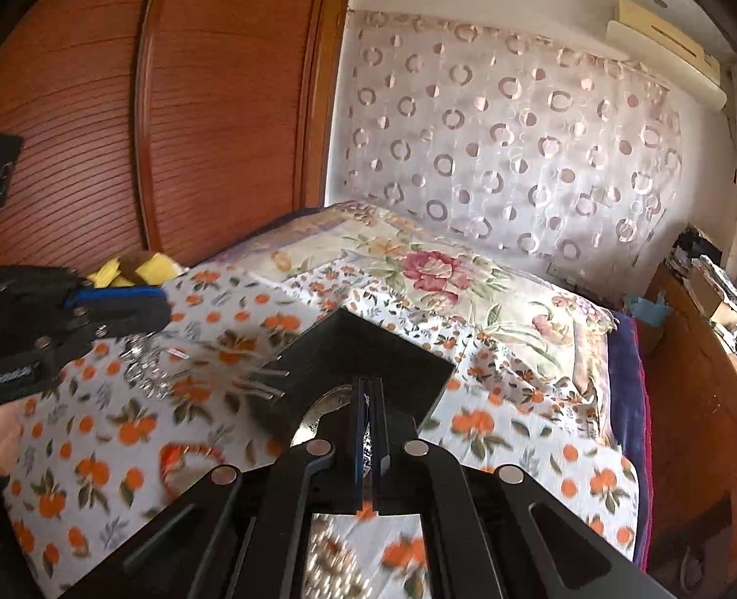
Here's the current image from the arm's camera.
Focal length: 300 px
Input: Depth to point x=548, y=444, please. [cm]
Output: 24 centimeters, roughly.
Input: As seen in the photo, which lies farther from the camera: point x=327, y=561 or point x=393, y=86?
Output: Point x=393, y=86, I'd say.
Input: Point x=494, y=202 is how far from the camera, in cm?
Output: Somewhere near 174 centimeters.
Input: Of point x=369, y=244 and point x=519, y=244, which one is farther from the camera?
Output: Farther: point x=519, y=244
Input: Checking: how far is point x=494, y=202 from point x=548, y=444, in cm?
Output: My estimate is 179 centimeters.
Input: Quick check: how far is point x=327, y=561 from point x=369, y=244, in cm?
Output: They're about 108 centimeters apart.
